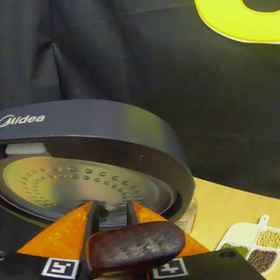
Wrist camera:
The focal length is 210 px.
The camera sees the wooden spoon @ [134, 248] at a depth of 66 millimeters.
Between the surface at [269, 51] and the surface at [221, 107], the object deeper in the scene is the surface at [221, 107].
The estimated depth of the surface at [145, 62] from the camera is 537 millimeters.
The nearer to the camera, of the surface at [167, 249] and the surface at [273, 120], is the surface at [167, 249].
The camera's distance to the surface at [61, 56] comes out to 662 millimeters.
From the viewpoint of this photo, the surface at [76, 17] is 565 millimeters away.
